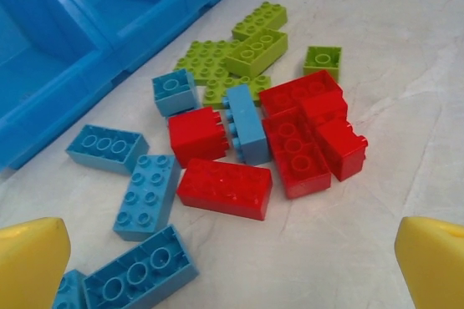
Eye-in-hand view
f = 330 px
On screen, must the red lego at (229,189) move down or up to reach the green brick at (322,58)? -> up
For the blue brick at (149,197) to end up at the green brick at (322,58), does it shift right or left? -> right
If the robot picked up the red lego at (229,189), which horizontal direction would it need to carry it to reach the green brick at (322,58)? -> right
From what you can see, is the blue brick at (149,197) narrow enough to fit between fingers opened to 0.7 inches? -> no
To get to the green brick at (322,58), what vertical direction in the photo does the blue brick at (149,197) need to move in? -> up
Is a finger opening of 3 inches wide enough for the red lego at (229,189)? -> yes
